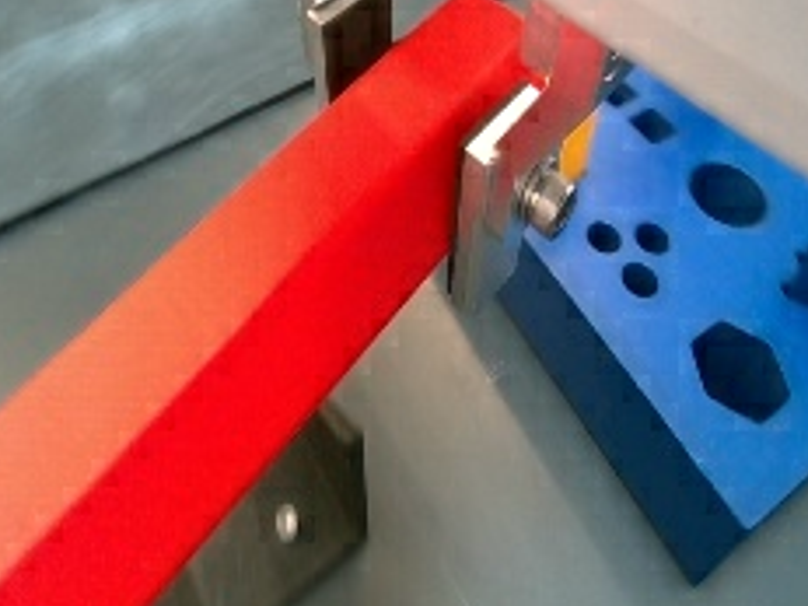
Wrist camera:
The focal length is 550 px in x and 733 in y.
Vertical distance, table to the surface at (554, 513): 0.0 inches.
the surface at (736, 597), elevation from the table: 0.0 inches.
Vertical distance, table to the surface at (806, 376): 2.0 inches.
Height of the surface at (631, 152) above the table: 1.9 inches.
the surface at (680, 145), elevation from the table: 1.9 inches.
